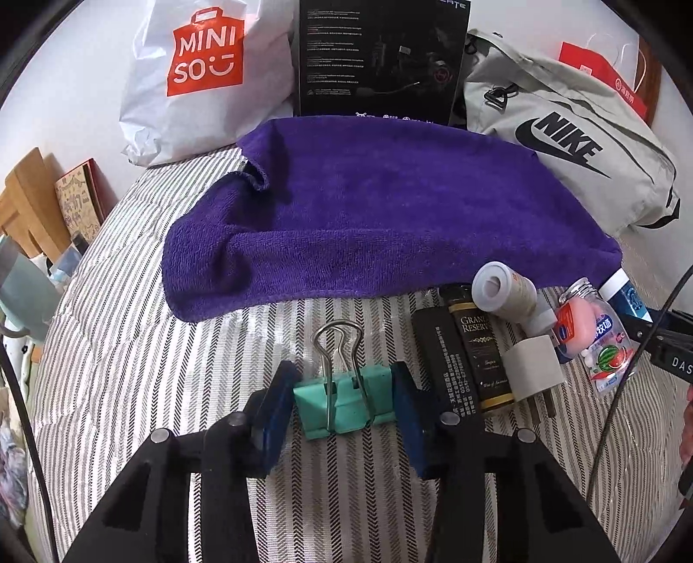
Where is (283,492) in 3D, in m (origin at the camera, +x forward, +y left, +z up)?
(0.092, 0.026, -0.083)

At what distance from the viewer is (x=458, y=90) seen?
10.32 inches

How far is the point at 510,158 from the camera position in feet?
0.832

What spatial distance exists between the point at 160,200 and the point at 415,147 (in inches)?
11.08

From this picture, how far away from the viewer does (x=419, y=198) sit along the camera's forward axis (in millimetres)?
203

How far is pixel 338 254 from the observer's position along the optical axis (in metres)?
0.129

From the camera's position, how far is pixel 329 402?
0.102 metres

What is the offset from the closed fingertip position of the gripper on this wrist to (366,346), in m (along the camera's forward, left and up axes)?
(0.004, -0.013, 0.011)

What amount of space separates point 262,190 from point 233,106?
159 millimetres

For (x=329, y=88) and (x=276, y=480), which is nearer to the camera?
(x=276, y=480)

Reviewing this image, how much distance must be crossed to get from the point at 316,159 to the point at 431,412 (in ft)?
0.782

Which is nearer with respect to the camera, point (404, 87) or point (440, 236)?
point (440, 236)

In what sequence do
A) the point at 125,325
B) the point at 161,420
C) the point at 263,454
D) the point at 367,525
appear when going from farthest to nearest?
the point at 125,325 > the point at 161,420 > the point at 367,525 > the point at 263,454

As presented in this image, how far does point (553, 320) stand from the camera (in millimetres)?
120

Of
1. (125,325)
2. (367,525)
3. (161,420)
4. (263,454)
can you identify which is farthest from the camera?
(125,325)

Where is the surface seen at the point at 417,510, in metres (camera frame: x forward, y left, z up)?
(0.086, -0.033, -0.092)

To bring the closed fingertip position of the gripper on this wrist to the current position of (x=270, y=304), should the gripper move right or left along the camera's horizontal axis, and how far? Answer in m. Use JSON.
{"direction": "left", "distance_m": 0.040}

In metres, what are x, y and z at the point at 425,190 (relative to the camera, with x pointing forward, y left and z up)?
(0.211, -0.073, 0.096)

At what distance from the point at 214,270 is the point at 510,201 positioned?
0.878 feet

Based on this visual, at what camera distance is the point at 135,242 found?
0.179m

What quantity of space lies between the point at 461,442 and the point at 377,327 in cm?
8.6

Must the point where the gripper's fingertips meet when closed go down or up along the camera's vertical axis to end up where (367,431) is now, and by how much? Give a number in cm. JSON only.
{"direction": "down", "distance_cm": 2.5}

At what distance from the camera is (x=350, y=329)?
0.140 metres

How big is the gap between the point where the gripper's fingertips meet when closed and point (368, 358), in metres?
0.014

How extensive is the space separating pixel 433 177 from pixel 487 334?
0.166 meters

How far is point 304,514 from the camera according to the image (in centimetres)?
8.6
